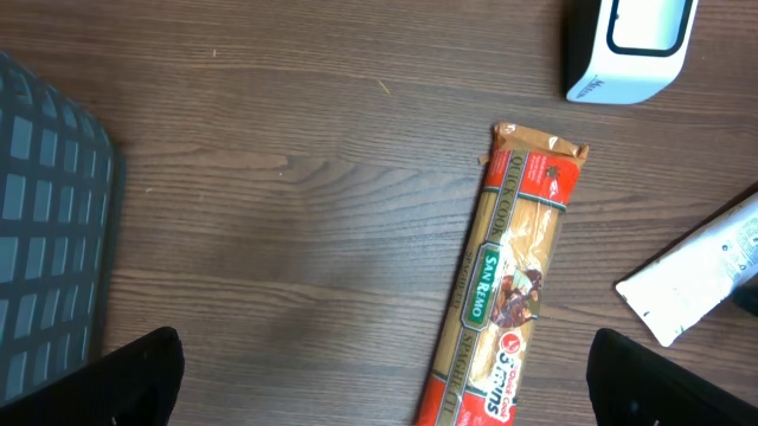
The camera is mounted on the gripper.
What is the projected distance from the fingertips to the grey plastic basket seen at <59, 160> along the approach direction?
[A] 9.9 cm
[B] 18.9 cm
B
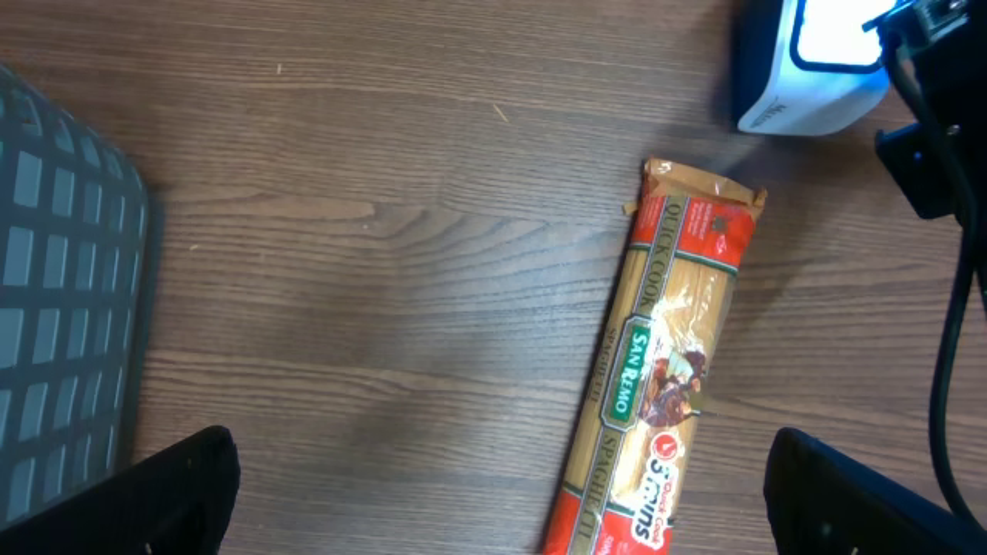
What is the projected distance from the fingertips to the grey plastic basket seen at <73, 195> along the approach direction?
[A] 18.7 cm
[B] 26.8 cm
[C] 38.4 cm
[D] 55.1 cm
A
